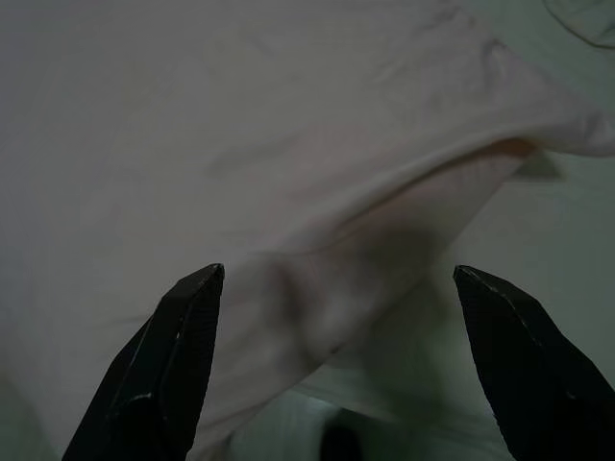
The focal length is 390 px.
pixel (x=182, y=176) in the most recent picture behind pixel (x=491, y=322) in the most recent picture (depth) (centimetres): 9.7
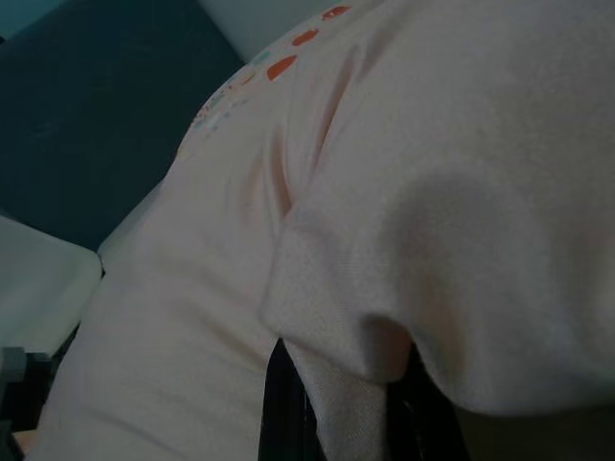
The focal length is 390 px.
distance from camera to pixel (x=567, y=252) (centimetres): 6.7
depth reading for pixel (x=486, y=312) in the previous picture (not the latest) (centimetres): 9.4
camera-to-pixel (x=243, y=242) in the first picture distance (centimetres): 17.6
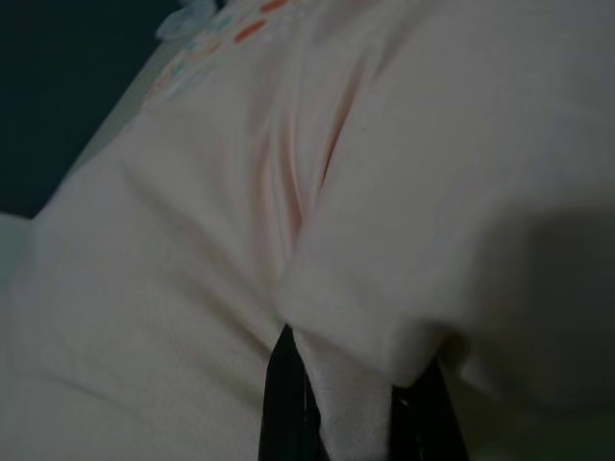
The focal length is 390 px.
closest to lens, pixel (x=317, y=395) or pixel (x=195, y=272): pixel (x=317, y=395)
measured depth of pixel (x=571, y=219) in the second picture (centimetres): 6.0
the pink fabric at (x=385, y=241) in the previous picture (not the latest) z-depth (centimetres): 6.0
